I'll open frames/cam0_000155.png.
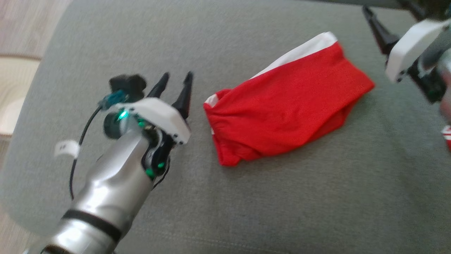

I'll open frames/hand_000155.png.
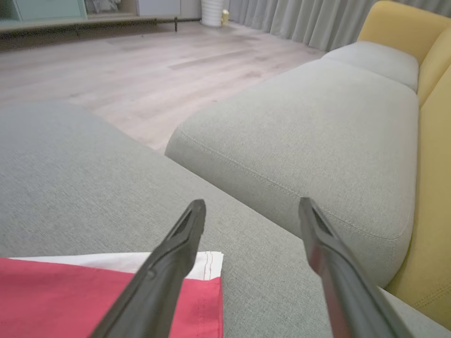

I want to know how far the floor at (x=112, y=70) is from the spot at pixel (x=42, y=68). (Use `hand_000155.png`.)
0.39 meters
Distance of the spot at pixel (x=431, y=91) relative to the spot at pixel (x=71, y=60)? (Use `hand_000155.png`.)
2.12 meters
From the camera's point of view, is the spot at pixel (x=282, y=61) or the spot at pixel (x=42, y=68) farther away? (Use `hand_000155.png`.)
the spot at pixel (x=282, y=61)
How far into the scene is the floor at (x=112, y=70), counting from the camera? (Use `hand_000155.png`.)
1.63 meters
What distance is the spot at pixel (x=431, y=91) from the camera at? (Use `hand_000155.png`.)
0.96 meters
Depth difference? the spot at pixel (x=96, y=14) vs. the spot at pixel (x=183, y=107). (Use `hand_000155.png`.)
0.73 meters
